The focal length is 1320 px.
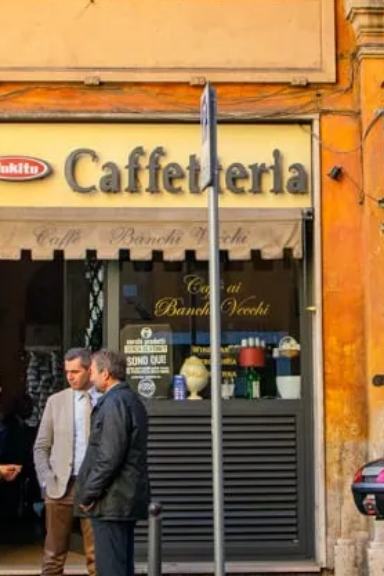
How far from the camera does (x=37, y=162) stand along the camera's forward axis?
10.7 m

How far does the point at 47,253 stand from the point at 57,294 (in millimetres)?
1013

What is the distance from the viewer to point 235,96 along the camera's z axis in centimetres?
1073

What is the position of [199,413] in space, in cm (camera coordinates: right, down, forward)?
(6, 101, 1083)

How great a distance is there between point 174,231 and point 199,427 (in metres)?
1.60

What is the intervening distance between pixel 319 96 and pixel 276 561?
3.74 m

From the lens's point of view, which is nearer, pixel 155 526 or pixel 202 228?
pixel 155 526

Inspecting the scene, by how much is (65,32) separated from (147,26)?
2.18 feet

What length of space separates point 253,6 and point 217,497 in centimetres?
452

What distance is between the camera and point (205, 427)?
35.6 feet

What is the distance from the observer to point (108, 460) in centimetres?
808

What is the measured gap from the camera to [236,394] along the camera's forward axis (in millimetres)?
11006

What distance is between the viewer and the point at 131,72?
1062cm

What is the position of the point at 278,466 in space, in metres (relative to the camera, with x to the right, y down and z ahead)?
(0.70, 1.43, 10.82)

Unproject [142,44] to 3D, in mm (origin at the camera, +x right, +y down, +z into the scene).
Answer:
(-401, -1978, 10673)

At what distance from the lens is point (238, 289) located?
1108 centimetres

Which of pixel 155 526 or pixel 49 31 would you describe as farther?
pixel 49 31

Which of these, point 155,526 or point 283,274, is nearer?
point 155,526

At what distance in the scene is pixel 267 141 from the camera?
10.8 metres

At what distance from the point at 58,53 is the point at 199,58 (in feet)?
3.76

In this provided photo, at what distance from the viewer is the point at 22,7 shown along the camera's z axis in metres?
10.7
